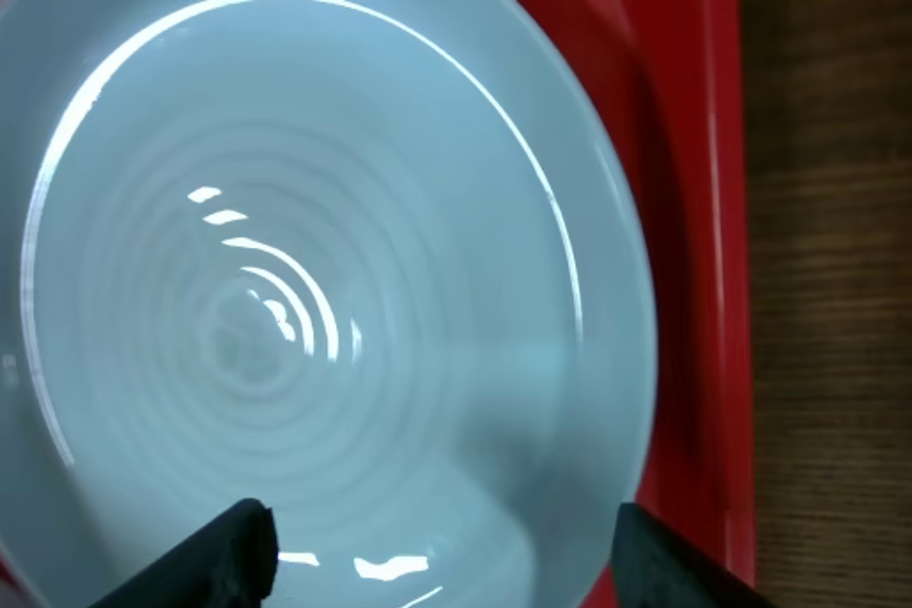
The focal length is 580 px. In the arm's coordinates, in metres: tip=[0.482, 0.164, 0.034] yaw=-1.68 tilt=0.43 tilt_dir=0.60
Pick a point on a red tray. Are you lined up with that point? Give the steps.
Red tray: pixel (649, 50)
Going straight down, the gripper lands at: (482, 457)
Gap right in the image ≈ 0.032 m
Gap up in the image ≈ 0.083 m
Image right, in the arm's axes = (cos(yaw), sin(yaw)) = (cos(-1.68), sin(-1.68)) = (-0.109, -0.994)
Image up, in the arm's axes = (-sin(yaw), cos(yaw)) = (0.994, -0.109)
Move = gap right × image right + gap up × image up = 0.032 × (-0.109, -0.994) + 0.083 × (0.994, -0.109) = (0.079, -0.041) m
Goal = tip + move = (0.482, 0.164) + (0.079, -0.041) = (0.561, 0.123) m
Length of the move = √(0.079² + (-0.041)²) = 0.089 m
Lined up (within 0.02 m)? 0.089 ≥ 0.02, so no
